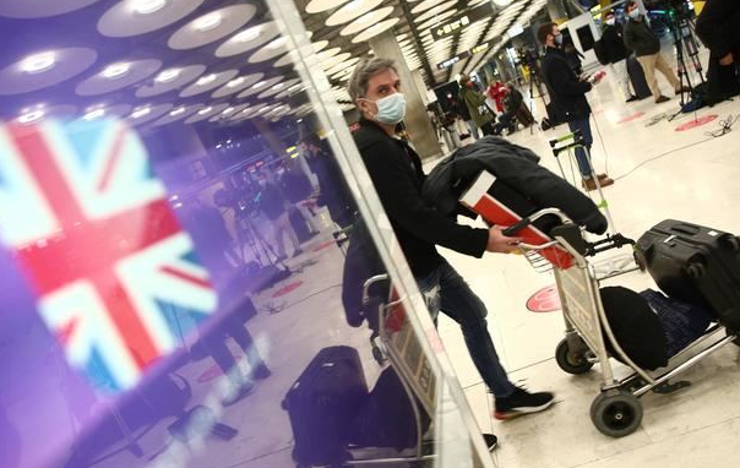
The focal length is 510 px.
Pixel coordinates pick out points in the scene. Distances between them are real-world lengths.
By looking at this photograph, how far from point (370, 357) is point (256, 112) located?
792 millimetres

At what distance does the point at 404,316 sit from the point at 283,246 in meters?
0.53

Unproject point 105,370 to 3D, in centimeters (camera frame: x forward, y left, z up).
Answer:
(50, 26, -13)

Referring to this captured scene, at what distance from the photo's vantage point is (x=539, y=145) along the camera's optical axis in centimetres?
944

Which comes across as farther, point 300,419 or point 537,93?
point 537,93

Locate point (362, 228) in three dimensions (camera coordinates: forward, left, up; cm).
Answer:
(147, 2, 2)

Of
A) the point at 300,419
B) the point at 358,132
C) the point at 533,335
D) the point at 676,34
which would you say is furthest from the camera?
the point at 676,34

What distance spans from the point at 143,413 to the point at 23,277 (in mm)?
197

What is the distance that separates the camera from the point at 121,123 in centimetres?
69

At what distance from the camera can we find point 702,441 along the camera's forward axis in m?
1.69

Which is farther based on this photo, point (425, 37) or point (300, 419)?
point (425, 37)

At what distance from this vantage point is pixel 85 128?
63 cm

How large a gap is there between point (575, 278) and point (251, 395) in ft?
4.95

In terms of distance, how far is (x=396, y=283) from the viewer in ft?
4.60

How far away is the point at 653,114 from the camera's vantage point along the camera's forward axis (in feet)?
24.1

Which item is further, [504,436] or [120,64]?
[504,436]

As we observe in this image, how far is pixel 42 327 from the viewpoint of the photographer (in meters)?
0.45

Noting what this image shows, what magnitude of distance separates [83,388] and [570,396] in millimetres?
2227

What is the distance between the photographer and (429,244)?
212 centimetres

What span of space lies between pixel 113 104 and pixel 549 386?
7.50 ft

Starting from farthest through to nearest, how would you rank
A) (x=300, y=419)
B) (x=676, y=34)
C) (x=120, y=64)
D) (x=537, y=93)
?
(x=537, y=93)
(x=676, y=34)
(x=300, y=419)
(x=120, y=64)

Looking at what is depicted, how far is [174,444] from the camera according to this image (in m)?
0.62

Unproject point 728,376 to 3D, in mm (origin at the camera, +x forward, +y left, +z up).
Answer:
(1938, -1382, -551)
